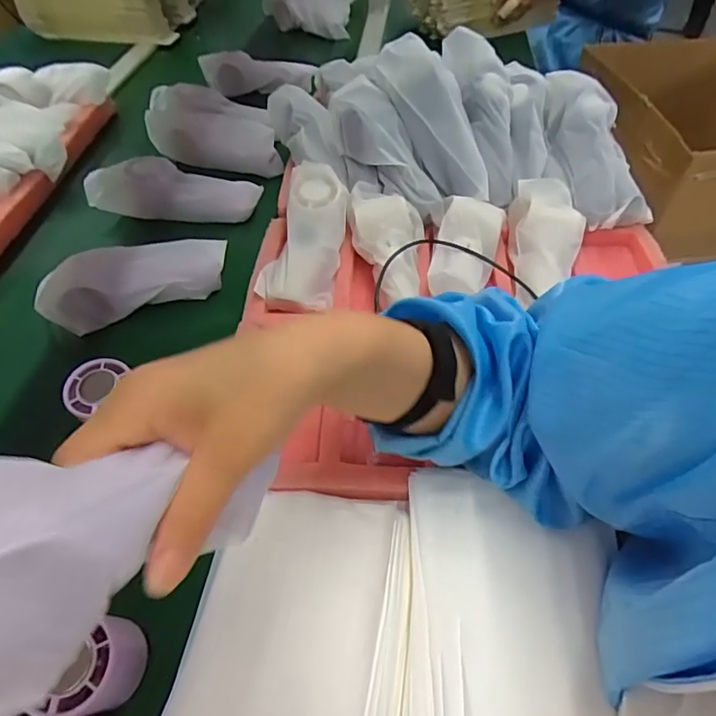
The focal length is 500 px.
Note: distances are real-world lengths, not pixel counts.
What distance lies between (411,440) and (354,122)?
0.38 meters

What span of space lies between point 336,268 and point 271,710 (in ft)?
1.21

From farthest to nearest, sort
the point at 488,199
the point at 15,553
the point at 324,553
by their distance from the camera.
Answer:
the point at 488,199, the point at 324,553, the point at 15,553

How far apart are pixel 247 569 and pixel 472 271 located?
330mm

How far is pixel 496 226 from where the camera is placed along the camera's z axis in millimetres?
528

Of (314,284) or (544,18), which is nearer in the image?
(314,284)

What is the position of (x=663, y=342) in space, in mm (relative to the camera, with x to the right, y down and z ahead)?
(136, -7, 222)

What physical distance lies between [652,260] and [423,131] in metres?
0.29

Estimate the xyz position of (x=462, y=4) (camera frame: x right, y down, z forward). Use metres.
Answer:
(0.191, -0.645, 0.911)

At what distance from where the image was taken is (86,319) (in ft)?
1.60

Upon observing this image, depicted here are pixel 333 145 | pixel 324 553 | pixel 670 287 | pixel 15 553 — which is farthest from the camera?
pixel 333 145

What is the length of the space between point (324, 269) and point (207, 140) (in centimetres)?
29.7

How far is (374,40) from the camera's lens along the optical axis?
1.11 m

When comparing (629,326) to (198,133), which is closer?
(629,326)

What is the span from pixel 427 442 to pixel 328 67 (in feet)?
2.02

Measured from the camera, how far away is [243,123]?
2.167 ft

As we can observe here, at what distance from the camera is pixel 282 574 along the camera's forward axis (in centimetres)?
34.0

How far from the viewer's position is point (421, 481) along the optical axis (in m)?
0.37

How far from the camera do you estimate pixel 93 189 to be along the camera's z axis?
1.911ft

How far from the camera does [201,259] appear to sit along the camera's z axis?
1.683ft

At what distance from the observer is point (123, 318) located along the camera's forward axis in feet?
1.67

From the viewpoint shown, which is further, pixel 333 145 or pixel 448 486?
pixel 333 145

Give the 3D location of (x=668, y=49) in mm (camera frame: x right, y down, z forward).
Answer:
(728, -723, 1173)
